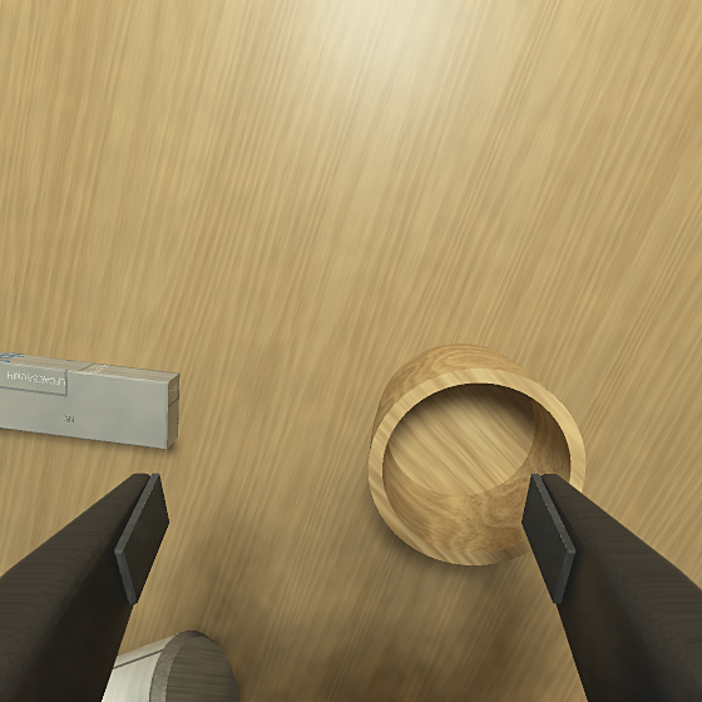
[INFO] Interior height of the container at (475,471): 3.9 cm
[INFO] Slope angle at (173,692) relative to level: 90°
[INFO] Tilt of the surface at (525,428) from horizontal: 0°
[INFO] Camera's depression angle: 76°
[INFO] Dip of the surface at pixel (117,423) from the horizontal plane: 0°
